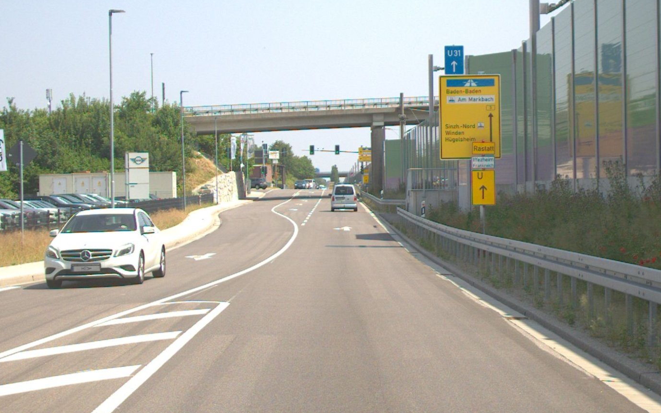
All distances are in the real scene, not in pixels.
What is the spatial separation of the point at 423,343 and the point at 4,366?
440 centimetres

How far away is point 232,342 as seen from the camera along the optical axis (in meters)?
17.1

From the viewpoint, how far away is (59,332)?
19.1 meters

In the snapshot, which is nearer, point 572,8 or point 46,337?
point 46,337

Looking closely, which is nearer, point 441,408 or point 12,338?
point 441,408

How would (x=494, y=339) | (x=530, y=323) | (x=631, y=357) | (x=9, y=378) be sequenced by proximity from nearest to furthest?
(x=9, y=378), (x=631, y=357), (x=494, y=339), (x=530, y=323)

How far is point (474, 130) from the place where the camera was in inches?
2008

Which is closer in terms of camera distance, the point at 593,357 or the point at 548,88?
the point at 593,357

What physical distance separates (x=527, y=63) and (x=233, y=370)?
142ft

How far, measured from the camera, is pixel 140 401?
1193 cm

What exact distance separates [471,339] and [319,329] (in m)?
2.05

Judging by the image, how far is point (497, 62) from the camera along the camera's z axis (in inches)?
2281

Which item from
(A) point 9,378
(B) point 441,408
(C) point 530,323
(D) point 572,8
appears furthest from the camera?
(D) point 572,8

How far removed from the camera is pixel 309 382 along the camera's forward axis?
43.4 ft

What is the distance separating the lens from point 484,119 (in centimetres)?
5098

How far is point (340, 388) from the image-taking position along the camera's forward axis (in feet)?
42.5

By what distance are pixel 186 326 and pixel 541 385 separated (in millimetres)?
7165

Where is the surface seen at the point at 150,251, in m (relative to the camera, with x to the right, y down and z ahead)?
(-3.39, 0.83, 31.06)

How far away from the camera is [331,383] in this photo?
1318 centimetres

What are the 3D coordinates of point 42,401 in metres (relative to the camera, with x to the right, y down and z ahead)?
(-2.10, 1.41, 12.07)

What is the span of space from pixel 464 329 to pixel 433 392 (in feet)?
21.2

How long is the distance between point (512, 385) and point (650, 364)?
207 centimetres

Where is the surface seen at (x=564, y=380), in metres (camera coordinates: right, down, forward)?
(1.94, 1.43, 13.59)
